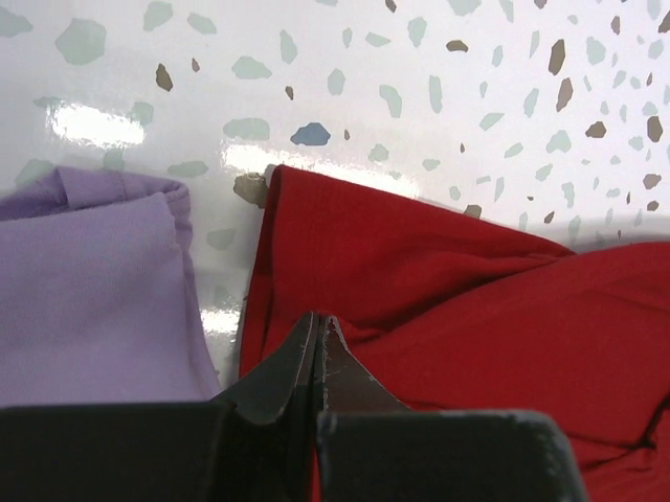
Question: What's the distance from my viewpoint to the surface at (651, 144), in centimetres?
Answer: 29.8

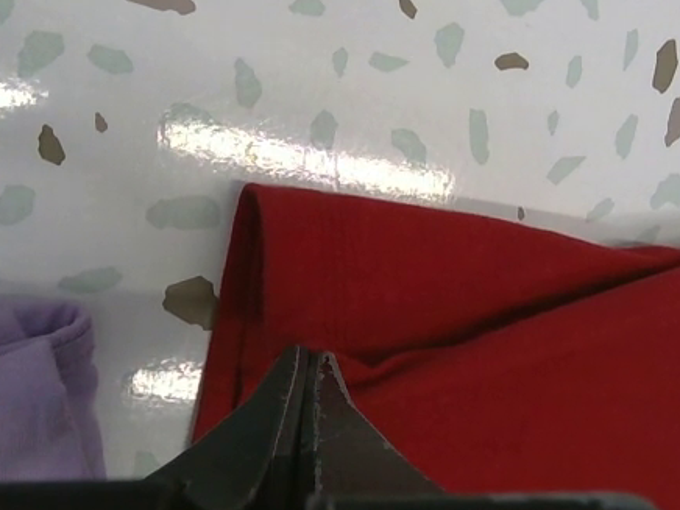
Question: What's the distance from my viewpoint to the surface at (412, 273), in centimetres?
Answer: 20.4

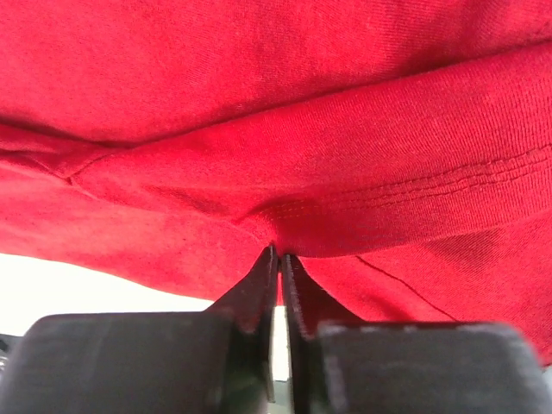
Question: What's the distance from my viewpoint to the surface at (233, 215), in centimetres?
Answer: 15.3

